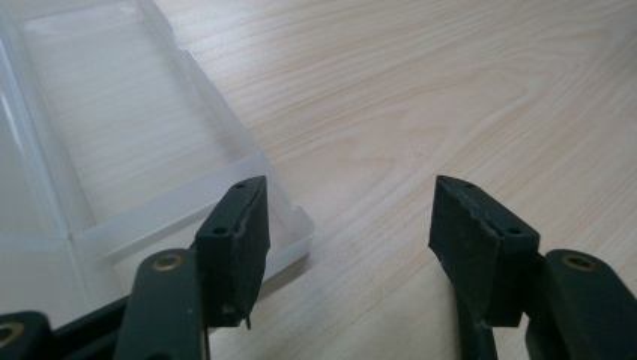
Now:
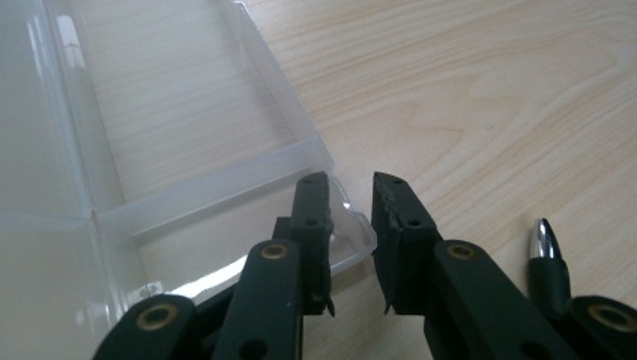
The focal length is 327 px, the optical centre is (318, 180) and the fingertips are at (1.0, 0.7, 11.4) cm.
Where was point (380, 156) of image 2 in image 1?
[320, 188]
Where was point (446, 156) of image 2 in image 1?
[380, 184]
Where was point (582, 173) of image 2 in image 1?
[500, 189]
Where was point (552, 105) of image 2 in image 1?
[473, 132]
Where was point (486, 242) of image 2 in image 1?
[416, 258]
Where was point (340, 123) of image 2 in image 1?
[284, 161]
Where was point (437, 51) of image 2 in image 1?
[371, 92]
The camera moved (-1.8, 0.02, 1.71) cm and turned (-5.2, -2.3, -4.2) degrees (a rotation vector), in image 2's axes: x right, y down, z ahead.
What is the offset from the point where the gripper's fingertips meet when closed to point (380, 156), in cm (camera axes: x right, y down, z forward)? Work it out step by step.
Same point in image 1: (320, 188)
Lens distortion: small
Without the rotation = (320, 188) rotated by (5.2, 2.3, 4.2) degrees = (334, 159)
Shift in x = 334 − 380 = -46 px
Pixels from centre = 334 − 318 = 16 px
Depth = (focal length × move right − pixels from centre × move ahead) ÷ shift = (327 × (-1.8) − 16 × 1.71) ÷ (-46) = (-588.6 − 27.36) ÷ (-46) = -615.96 ÷ (-46) = 13.4 cm
Right of the camera = (x − centre x) × depth ÷ focal length = (380 − 318) × 13.4 ÷ 327 = 2.5 cm
Down from the camera = (y − centre y) × depth ÷ focal length = (156 − 180) × 13.4 ÷ 327 = -1.0 cm
From the fingertips = (right, down, depth) − fingertips = (2.5, -1.0, 13.4) − (1.0, 0.7, 11.4) = (1.5, -1.7, 2.0) cm
Between the fingers? no
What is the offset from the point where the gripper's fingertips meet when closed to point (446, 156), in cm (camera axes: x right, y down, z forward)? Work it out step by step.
Same point in image 1: (380, 184)
Lens distortion: small
Without the rotation = (380, 184) rotated by (5.2, 2.3, 4.2) degrees = (395, 159)
Shift in x = 395 − 446 = -51 px
Pixels from centre = 395 − 318 = 77 px
Depth = (focal length × move right − pixels from centre × move ahead) ÷ shift = (327 × (-1.8) − 77 × 1.71) ÷ (-51) = (-588.6 − 131.67) ÷ (-51) = -720.27 ÷ (-51) = 14.1 cm
Right of the camera = (x − centre x) × depth ÷ focal length = (446 − 318) × 14.1 ÷ 327 = 5.5 cm
Down from the camera = (y − centre y) × depth ÷ focal length = (156 − 180) × 14.1 ÷ 327 = -1.0 cm
From the fingertips = (right, down, depth) − fingertips = (5.5, -1.0, 14.1) − (1.0, 0.7, 11.4) = (4.5, -1.7, 2.7) cm
Between the fingers? no
